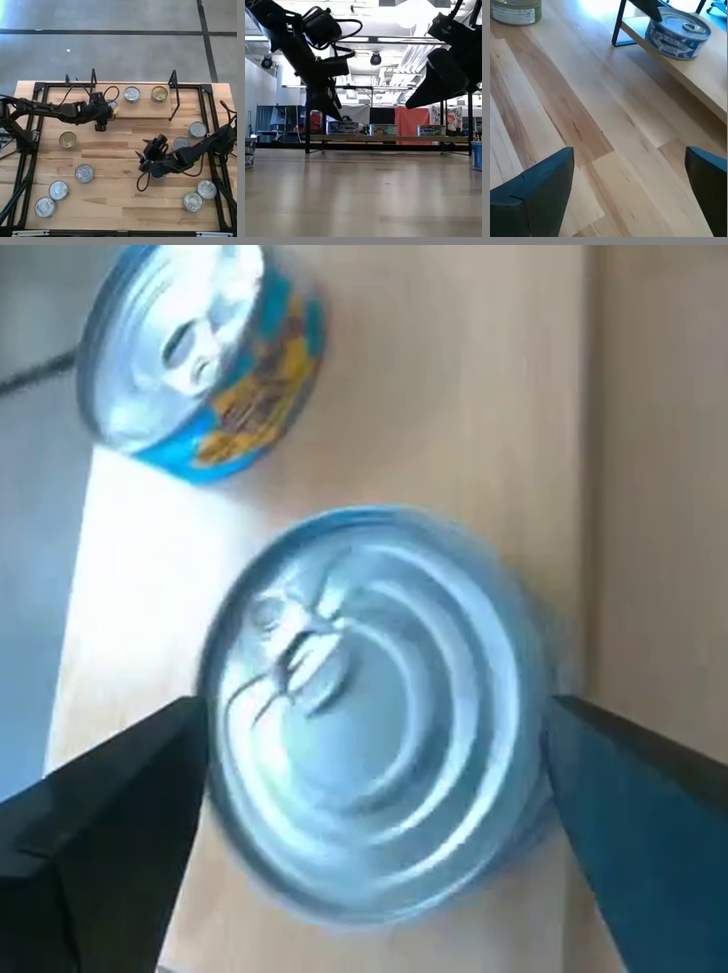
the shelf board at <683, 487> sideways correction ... Right: 8.7 centimetres.
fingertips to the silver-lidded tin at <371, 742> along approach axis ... 1.9 centimetres.
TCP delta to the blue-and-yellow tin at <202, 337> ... Left: 4.5 centimetres, then up: 6.6 centimetres, then forward: 10.8 centimetres.
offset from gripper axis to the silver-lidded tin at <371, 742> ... Left: 0.1 centimetres, then down: 1.4 centimetres.
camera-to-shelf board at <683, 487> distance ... 17.6 centimetres.
